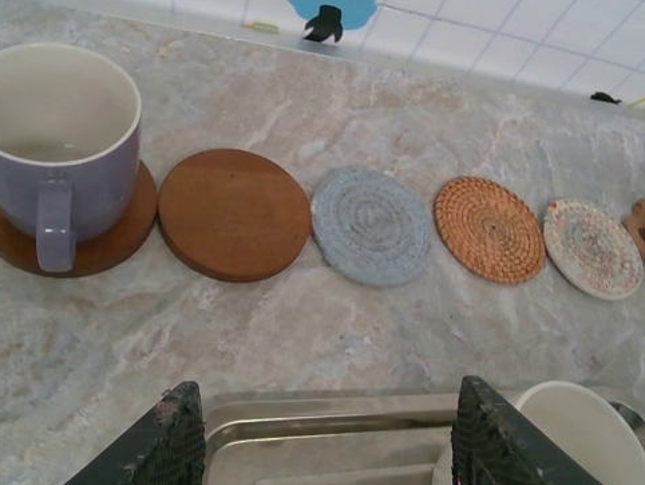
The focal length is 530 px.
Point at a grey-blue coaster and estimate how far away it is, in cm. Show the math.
Position in the image: (372, 224)
Endpoints: (312, 208), (428, 247)
Apparent size = sqrt((428 - 312)^2 + (247 - 208)^2) = 122 px
Real size: about 9.8 cm
Depth = focal length * real size / apparent size = 530 * 9.8 / 122 = 42.6 cm
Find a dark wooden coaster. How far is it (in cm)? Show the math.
Position in the image: (233, 213)
Endpoints: (164, 181), (301, 250)
Apparent size = sqrt((301 - 164)^2 + (250 - 181)^2) = 153 px
Real size: about 10.8 cm
Depth = focal length * real size / apparent size = 530 * 10.8 / 153 = 37.4 cm
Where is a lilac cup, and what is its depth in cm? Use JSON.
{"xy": [48, 110], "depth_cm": 31.7}
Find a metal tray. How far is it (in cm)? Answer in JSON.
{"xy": [321, 470], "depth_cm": 30.6}
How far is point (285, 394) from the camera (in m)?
0.325
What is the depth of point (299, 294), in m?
0.367
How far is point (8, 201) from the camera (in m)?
0.278
